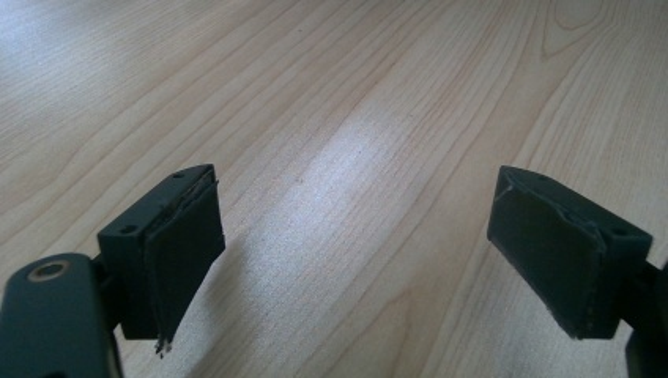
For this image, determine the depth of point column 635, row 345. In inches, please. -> 2.5 inches from the camera.
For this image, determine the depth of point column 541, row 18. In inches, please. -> 7.2 inches from the camera.
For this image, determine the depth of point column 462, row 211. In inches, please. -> 4.9 inches from the camera.
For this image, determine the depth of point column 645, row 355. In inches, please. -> 2.4 inches from the camera.
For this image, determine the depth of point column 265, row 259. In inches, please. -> 4.4 inches from the camera.
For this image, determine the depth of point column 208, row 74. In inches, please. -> 5.9 inches from the camera.
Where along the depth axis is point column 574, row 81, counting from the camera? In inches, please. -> I'd estimate 6.4 inches.
